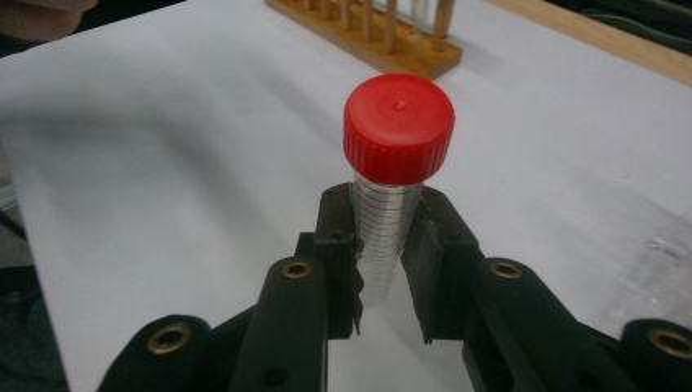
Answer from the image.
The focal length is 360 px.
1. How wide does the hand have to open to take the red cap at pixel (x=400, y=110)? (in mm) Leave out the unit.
17
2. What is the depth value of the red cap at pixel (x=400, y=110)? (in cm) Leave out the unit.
5.7
